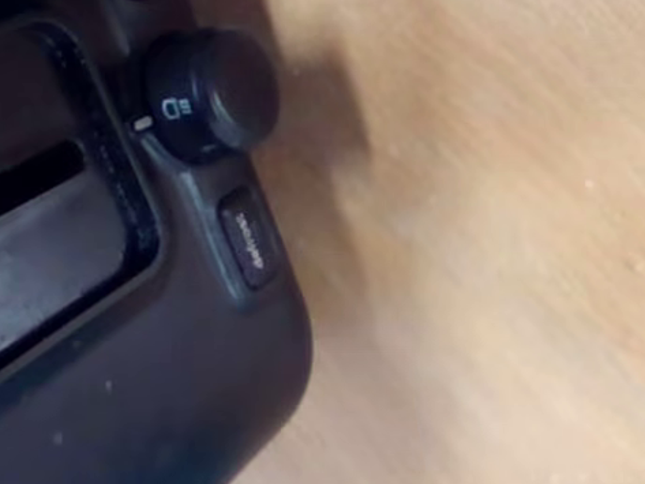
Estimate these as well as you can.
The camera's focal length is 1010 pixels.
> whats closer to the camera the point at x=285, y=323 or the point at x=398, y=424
The point at x=285, y=323
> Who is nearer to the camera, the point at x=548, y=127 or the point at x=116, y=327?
The point at x=116, y=327
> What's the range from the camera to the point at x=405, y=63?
Around 12.4 in
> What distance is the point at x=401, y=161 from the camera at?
Around 13.0 in
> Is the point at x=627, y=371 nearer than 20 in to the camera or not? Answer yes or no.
Yes
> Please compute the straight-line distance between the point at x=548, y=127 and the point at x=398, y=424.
Around 5.4 in
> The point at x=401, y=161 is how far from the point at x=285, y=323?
Around 2.6 in
